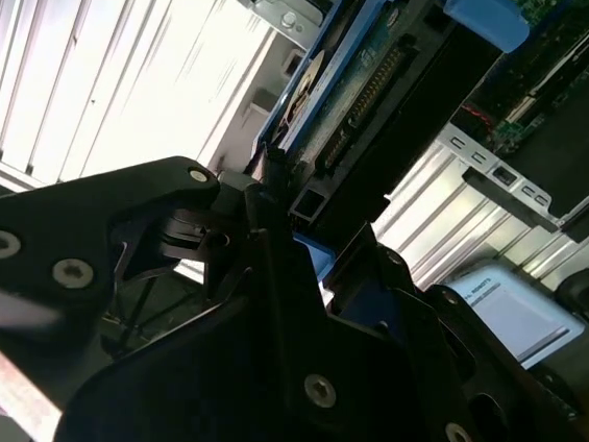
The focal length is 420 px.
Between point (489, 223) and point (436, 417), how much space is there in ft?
1.777

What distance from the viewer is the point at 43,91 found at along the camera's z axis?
47.3cm

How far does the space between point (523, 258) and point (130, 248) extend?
612 mm

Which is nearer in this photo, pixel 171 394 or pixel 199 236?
pixel 171 394

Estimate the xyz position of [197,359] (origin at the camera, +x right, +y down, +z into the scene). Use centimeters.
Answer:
(-1.6, 2.3, 6.8)

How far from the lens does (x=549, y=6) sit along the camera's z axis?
399 millimetres

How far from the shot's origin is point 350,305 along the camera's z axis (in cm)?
12.0

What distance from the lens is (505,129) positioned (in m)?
0.467

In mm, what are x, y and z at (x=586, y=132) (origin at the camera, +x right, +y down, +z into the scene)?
(273, -83, 390)

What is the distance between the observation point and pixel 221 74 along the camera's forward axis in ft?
1.506

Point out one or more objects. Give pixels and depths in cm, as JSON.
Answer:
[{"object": "disk", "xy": [368, 91], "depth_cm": 11.6}]

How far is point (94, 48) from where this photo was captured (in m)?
0.446

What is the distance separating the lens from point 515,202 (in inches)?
14.42

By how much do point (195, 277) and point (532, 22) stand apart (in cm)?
51.9

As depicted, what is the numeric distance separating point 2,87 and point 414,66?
535 millimetres

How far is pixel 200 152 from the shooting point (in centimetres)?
51.1

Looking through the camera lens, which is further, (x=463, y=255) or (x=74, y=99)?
(x=463, y=255)

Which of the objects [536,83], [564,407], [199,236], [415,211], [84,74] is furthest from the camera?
[564,407]
